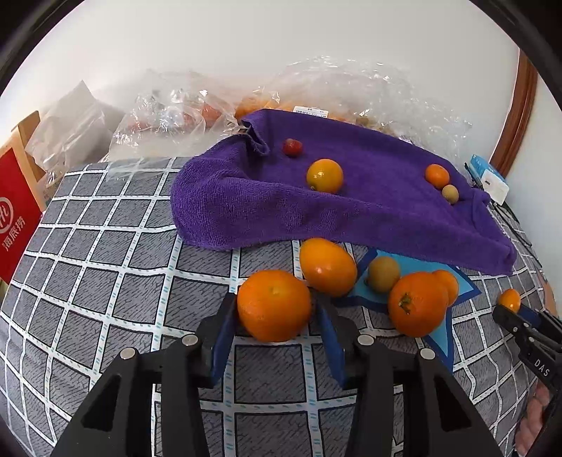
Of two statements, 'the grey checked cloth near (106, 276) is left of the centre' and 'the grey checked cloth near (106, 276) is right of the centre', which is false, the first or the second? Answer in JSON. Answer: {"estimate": "the second"}
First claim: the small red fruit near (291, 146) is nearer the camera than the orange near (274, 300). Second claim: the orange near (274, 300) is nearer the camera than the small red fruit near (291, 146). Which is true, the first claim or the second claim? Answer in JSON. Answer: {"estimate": "the second claim"}
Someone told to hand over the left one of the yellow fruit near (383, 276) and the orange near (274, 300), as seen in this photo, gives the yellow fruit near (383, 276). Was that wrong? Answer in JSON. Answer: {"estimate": "yes"}
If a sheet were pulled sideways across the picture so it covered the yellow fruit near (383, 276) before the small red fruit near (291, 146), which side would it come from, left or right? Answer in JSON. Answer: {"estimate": "right"}
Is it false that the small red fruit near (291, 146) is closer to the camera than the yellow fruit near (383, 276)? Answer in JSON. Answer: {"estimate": "yes"}
